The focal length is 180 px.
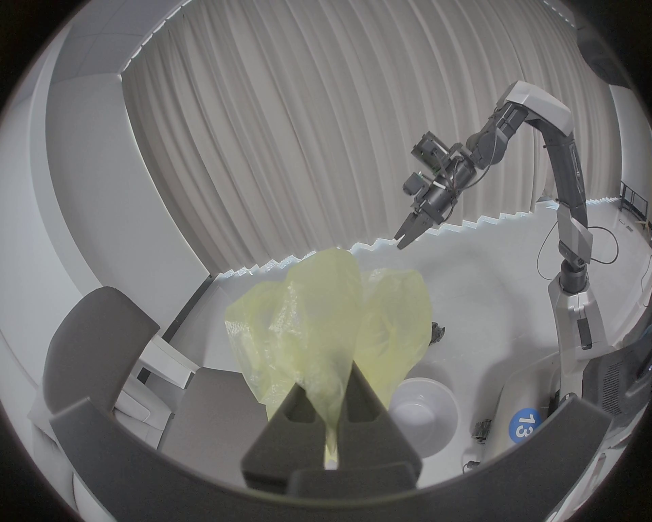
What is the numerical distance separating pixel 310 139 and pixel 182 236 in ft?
5.502

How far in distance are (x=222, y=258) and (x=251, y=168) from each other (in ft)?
3.335

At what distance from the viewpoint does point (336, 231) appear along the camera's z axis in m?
1.459

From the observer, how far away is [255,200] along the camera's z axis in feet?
4.464

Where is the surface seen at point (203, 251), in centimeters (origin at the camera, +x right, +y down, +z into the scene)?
(-136.2, -11.3, 171.2)

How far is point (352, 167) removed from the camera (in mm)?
1110

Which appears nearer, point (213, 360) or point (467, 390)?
point (467, 390)

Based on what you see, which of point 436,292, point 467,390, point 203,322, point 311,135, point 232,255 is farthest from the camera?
point 232,255

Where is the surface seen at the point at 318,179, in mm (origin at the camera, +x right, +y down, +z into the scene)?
(-61, -609, 1234)

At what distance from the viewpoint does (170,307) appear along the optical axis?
1.312 m

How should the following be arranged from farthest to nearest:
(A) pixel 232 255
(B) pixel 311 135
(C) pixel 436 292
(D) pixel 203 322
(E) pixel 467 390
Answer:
(A) pixel 232 255 → (D) pixel 203 322 → (B) pixel 311 135 → (C) pixel 436 292 → (E) pixel 467 390

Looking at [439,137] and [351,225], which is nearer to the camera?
[439,137]

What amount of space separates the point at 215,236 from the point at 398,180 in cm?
170.8

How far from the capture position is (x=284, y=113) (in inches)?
38.64

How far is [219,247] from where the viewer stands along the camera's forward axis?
1.623 metres

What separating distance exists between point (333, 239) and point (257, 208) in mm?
702

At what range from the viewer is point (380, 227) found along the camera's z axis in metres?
1.381

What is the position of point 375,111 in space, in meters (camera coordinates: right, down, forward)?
(0.313, -0.964, 0.890)

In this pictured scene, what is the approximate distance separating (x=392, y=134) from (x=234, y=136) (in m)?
1.166

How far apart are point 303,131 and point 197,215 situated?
1.268 m

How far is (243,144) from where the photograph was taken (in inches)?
43.55

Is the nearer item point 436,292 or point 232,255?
point 436,292

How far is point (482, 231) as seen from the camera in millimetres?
1114
